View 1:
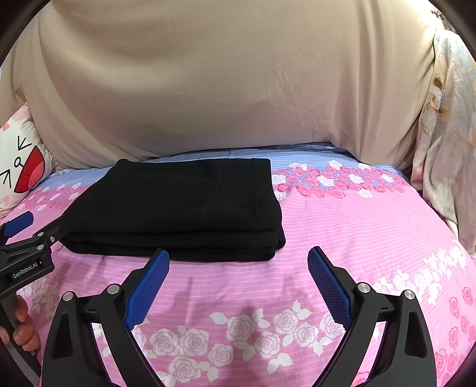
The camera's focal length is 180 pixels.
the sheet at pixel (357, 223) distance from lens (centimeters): 24.1
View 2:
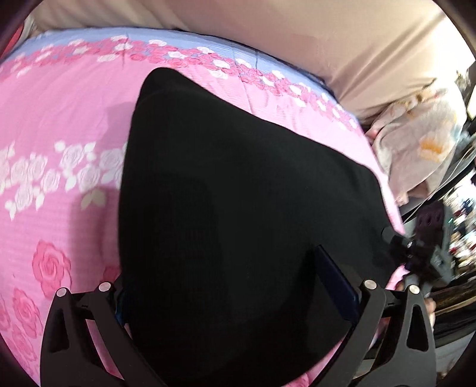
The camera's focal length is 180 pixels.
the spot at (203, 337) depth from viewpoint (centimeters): 6.8
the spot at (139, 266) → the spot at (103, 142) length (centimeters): 11.1
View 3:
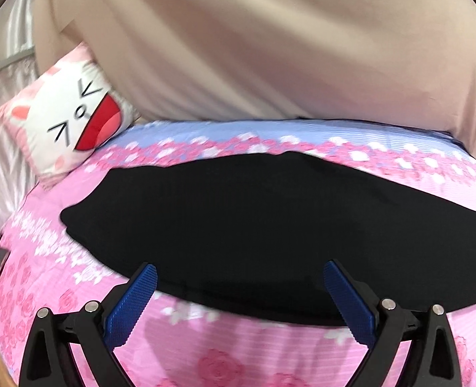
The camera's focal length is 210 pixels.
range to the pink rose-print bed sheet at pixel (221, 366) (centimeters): 11.9
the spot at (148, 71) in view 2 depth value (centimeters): 18.5
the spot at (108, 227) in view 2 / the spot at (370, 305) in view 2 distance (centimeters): 15.0
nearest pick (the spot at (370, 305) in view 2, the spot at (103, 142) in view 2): spot at (370, 305) in view 2
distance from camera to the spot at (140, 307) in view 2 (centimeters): 6.5
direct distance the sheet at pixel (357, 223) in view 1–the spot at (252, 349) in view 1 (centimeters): 23.1
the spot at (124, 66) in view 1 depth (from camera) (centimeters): 22.4
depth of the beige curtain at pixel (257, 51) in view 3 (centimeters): 31.7
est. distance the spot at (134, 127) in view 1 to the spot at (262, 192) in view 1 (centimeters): 33.4
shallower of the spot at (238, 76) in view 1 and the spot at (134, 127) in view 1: spot at (238, 76) in view 1
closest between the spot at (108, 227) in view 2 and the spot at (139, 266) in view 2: spot at (139, 266) in view 2
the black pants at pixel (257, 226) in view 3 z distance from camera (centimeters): 21.5
